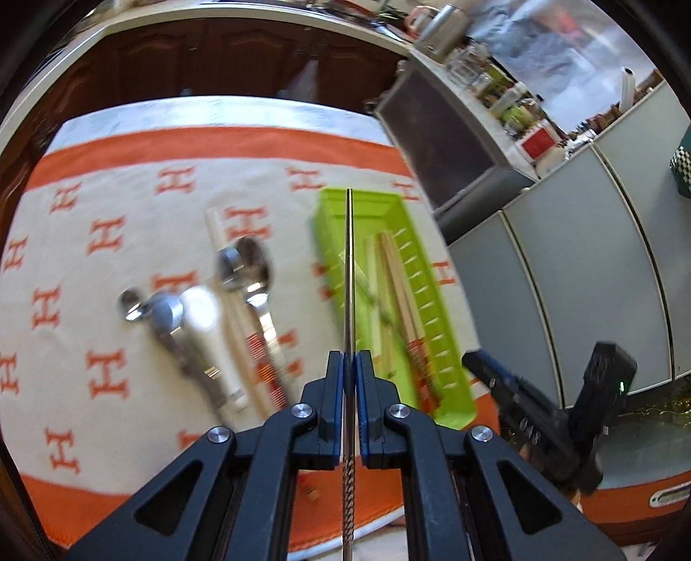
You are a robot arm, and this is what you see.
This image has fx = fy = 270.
Point <277, 359> and point <398, 348>: distance in cm? Roughly is fine.
14 cm
Depth estimate for point <406, 334>, please. [cm] Roughly is fine.
31 cm
What's nearer the camera in this picture, point <170, 178> or point <448, 94>?
Point <170, 178>
Point <277, 359>: less than 10 cm from camera? Yes or no?
No
What's the depth of point <424, 450> in this frame in cm? Roughly is fine.
6 cm
Tell me which of point <420, 417> and point <398, 348> is more distant from the lens.
Point <398, 348>
